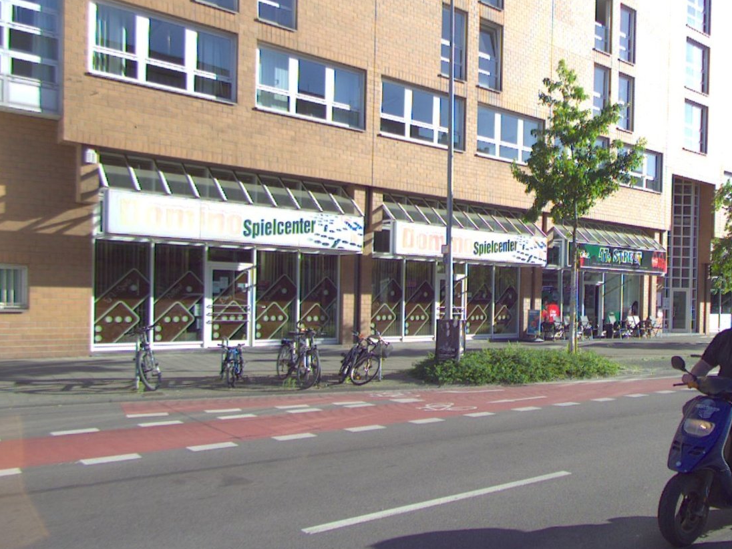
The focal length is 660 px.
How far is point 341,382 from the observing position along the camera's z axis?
13023 millimetres

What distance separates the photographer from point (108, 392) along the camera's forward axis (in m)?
11.7

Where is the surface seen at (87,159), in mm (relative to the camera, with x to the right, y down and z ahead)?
(-6151, -2469, 16088)

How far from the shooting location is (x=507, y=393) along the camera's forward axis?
11825 millimetres

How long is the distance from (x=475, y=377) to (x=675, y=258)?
2374cm

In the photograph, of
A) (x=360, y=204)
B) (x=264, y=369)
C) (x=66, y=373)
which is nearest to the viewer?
(x=66, y=373)

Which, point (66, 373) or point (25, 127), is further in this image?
point (25, 127)

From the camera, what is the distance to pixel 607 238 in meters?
25.4

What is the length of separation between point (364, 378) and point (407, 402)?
2.89m

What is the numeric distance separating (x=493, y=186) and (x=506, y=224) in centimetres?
345

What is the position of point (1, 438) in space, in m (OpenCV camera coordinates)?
(-3.99, 1.77, 7.95)

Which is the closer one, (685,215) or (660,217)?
(660,217)

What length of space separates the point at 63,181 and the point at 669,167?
78.0ft

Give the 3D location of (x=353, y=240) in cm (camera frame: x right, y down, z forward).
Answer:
(-29, -91, 1904)

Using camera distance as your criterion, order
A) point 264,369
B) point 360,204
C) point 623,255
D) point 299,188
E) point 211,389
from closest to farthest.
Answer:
point 211,389
point 264,369
point 360,204
point 299,188
point 623,255

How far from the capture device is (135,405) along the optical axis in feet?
34.7

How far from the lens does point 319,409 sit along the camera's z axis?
9.95 metres

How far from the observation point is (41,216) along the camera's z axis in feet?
53.0

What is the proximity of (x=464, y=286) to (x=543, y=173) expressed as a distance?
6.73 m

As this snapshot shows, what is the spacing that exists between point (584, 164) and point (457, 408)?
7584 mm

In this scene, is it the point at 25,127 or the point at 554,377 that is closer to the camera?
the point at 554,377

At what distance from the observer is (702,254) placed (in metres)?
31.1

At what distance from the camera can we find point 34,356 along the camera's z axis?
630 inches
